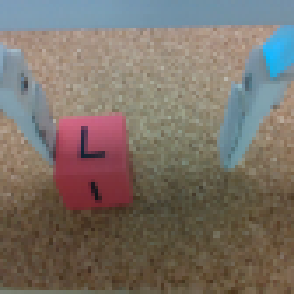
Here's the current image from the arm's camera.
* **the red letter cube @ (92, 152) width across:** 3.5 cm
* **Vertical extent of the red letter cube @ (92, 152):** 3.7 cm
